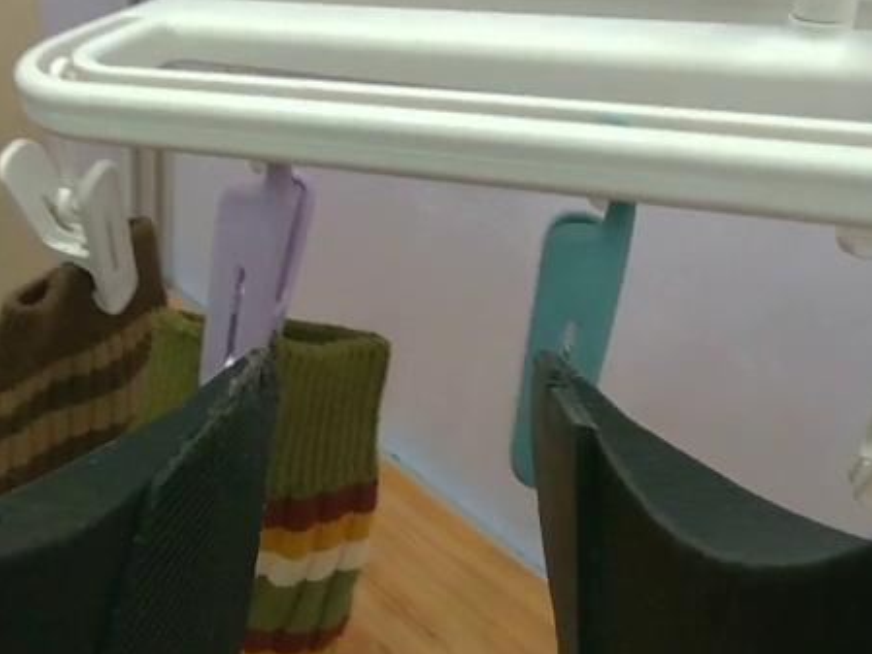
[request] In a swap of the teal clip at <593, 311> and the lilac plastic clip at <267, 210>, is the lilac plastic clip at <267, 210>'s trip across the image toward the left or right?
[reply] right
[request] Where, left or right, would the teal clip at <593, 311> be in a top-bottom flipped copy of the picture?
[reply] right
